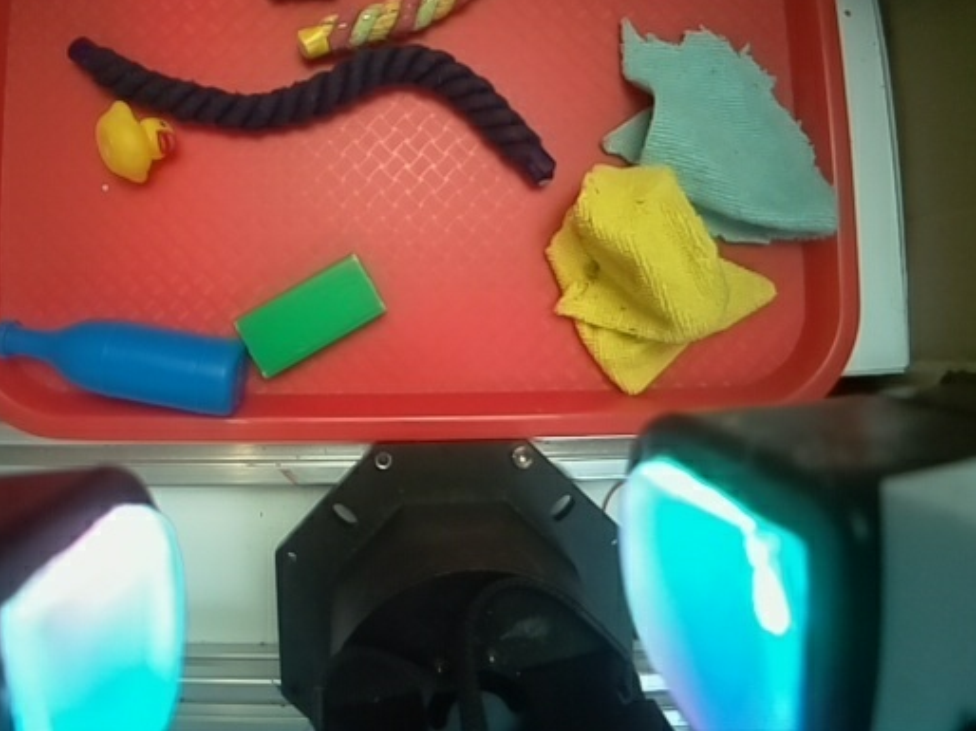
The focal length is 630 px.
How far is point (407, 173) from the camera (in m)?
0.29
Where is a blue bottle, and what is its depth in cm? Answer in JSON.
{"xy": [131, 365], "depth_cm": 25.2}
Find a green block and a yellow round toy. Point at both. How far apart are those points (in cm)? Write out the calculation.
Green block: pixel (310, 314), depth ≈ 26.8 cm
Yellow round toy: pixel (128, 139), depth ≈ 26.2 cm
Difference in the image plane ≈ 10.7 cm
Depth difference = 26.8 - 26.2 = 0.6 cm
Total distance = √(difference in the image plane² + depth difference²) = √(10.7² + 0.6²) = 10.7 cm
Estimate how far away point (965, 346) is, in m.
0.27
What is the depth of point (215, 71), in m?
0.28
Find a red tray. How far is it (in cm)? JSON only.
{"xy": [18, 109], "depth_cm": 28.0}
